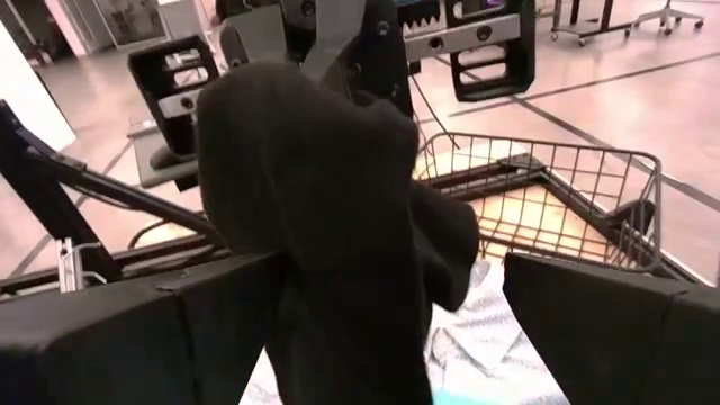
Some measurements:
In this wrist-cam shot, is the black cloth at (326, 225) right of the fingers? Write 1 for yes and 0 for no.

0

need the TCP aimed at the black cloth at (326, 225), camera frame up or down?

Up

